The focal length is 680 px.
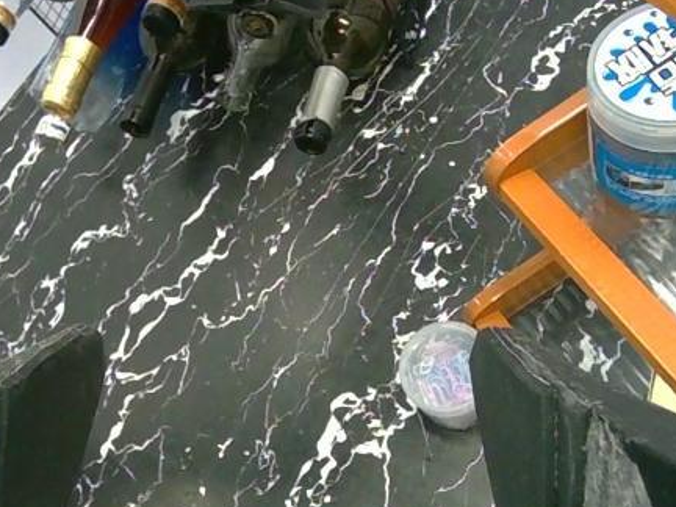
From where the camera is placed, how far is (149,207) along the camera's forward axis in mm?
640

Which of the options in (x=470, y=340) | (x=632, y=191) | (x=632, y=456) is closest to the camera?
(x=632, y=456)

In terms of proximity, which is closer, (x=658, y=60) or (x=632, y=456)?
(x=632, y=456)

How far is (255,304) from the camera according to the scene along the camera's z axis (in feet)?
1.81

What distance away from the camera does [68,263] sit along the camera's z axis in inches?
25.30

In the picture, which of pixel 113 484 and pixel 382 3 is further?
pixel 382 3

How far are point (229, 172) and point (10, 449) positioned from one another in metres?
0.54

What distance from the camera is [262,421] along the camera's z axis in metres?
0.50

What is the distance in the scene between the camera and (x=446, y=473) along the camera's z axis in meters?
0.45

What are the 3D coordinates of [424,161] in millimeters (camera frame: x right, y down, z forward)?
(71, -75, 558)

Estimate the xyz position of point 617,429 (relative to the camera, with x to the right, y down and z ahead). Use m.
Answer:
(0.035, 0.022, 0.087)

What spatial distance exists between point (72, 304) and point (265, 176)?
214 millimetres

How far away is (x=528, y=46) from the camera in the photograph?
0.57 m

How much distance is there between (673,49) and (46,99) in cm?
44.7

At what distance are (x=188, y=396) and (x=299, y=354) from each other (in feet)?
0.32

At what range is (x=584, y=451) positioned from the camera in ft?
0.29

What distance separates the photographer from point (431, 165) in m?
0.56

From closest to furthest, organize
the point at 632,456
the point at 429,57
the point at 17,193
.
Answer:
the point at 632,456 → the point at 429,57 → the point at 17,193

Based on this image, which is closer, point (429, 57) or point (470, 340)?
point (470, 340)

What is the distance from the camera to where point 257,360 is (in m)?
0.53

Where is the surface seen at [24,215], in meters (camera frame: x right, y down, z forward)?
(-0.326, -0.040, 0.696)

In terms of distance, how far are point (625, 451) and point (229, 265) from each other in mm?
515

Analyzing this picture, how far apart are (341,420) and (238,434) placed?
0.269 feet
